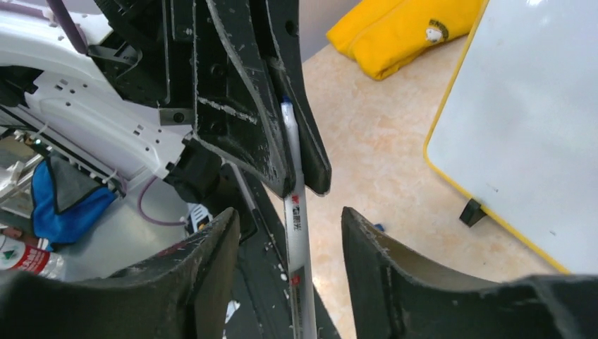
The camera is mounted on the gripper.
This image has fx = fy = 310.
> For a robot that picked up the white marker at [295, 206], which way would it carry it to reach the blank whiteboard at [511, 143], left or right in the frame?
right
> Tell me whether the white marker at [295, 206] has to head closer to the camera or farther from the camera to reach the blank whiteboard at [511, 143].
farther
> To get the blank whiteboard at [511, 143] onto the white marker at [295, 206], is the required image direction down or up?
down
